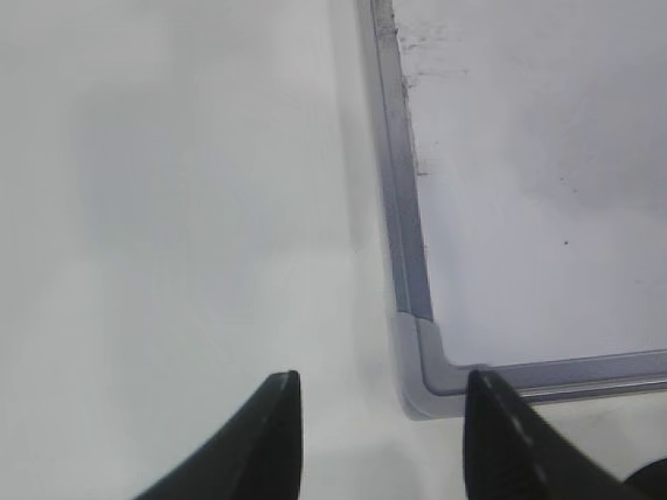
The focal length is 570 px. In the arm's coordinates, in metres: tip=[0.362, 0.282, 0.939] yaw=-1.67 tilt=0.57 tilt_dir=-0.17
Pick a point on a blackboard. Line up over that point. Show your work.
Blackboard: pixel (415, 363)
Where the gripper would land: (366, 402)
Gap right in the image ≈ 0.021 m
Gap up in the image ≈ 0.017 m
Image right, in the arm's axes = (cos(yaw), sin(yaw)) = (cos(-1.67), sin(-1.67)) = (-0.099, -0.995)
Image up, in the arm's axes = (-sin(yaw), cos(yaw)) = (0.995, -0.099)
Move = gap right * image right + gap up * image up = 0.021 * (-0.099, -0.995) + 0.017 * (0.995, -0.099) = (0.015, -0.023) m
New position = tip + move = (0.362, 0.282) + (0.015, -0.023) = (0.377, 0.259) m
Length of the move = sqrt(0.015^2 + (-0.023)^2) = 0.027 m
Already lined up (within 0.02 m)? 0.027 >= 0.02, so no
